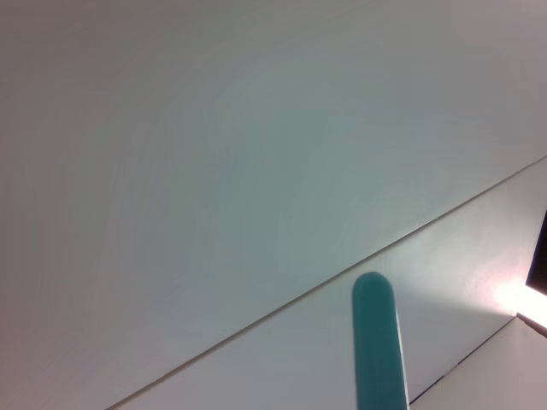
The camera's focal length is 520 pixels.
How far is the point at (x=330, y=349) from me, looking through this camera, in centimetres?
around 67.4 cm

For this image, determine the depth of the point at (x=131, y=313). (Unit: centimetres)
around 46.1 cm

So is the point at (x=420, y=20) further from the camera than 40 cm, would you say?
yep

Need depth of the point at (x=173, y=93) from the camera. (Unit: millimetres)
around 402 mm

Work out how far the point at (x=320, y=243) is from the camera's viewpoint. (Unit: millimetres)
around 578 mm

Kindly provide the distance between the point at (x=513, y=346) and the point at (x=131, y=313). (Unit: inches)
around 31.9 in

